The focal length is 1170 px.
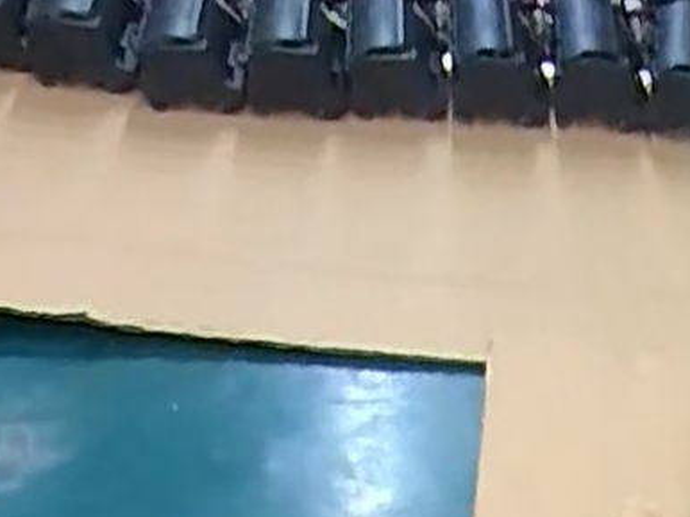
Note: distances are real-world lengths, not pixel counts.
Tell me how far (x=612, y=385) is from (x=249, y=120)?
0.825 feet

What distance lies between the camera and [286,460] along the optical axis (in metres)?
0.416

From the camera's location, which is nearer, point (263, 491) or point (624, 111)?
point (263, 491)

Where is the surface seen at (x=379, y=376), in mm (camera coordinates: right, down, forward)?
(13, 45, 445)

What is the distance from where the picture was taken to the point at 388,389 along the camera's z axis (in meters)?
0.441

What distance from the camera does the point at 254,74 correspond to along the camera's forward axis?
53.1cm

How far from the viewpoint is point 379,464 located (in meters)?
0.415

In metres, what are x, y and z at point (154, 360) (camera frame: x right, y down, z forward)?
(-0.073, 0.039, 0.458)

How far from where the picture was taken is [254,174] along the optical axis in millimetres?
546

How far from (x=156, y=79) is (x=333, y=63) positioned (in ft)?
0.281

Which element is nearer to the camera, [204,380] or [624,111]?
[204,380]

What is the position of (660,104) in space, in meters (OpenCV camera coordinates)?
(0.143, -0.070, 0.521)

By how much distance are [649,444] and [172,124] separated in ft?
0.963

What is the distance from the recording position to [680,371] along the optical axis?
15.19 inches

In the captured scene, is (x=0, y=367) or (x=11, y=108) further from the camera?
(x=11, y=108)

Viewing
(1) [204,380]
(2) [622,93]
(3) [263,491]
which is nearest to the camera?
(3) [263,491]

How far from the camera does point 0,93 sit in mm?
551

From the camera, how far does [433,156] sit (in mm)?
528

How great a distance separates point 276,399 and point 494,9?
0.692 ft

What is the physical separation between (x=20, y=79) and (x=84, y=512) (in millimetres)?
232

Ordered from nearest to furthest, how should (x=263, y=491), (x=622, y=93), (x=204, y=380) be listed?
1. (x=263, y=491)
2. (x=204, y=380)
3. (x=622, y=93)

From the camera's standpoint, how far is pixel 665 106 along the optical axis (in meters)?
0.520

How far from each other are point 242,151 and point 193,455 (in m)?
0.164
